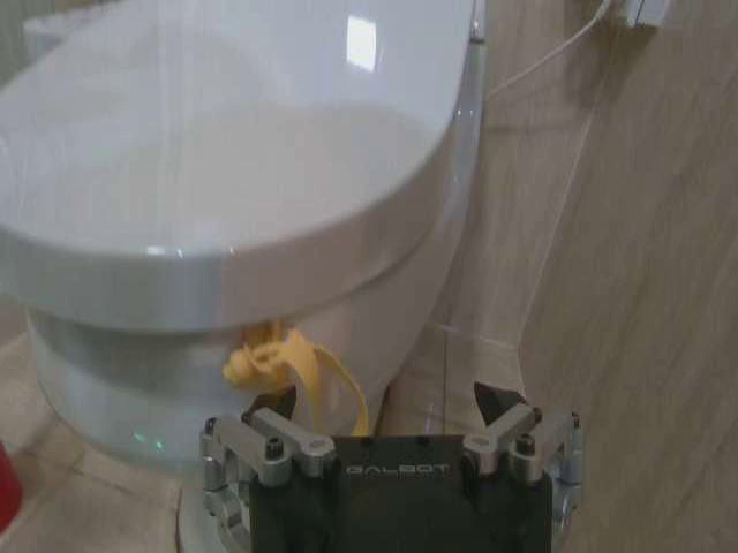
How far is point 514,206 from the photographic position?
2.747 ft

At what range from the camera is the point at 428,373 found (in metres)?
0.863

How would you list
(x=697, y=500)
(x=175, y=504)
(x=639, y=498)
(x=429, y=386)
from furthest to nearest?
1. (x=429, y=386)
2. (x=175, y=504)
3. (x=639, y=498)
4. (x=697, y=500)

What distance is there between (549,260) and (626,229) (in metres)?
0.228

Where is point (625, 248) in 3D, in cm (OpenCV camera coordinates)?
(42.4, -4.2, 61.8)

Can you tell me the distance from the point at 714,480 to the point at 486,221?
55.3 centimetres

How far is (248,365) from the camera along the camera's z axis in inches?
8.25

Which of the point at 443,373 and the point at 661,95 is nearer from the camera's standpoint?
the point at 661,95

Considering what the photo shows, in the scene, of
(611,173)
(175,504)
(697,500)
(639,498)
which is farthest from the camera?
(611,173)

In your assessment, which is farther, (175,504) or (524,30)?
(524,30)

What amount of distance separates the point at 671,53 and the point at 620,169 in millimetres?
145

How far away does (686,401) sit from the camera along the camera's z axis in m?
0.435

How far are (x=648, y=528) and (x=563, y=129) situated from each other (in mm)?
558

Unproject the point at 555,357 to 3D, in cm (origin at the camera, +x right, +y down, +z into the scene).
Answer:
(38.8, 12.1, 78.7)

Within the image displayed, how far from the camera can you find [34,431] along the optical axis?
0.581 metres

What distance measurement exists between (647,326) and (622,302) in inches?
3.07

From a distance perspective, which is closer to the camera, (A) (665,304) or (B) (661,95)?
(A) (665,304)

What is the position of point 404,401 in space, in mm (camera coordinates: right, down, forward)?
(69, 193, 803)

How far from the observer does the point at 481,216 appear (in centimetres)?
86.1

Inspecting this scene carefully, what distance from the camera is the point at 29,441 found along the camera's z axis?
0.569 metres

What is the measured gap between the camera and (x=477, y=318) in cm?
93.7

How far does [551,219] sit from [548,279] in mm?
104

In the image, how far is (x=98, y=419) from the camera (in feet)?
0.775
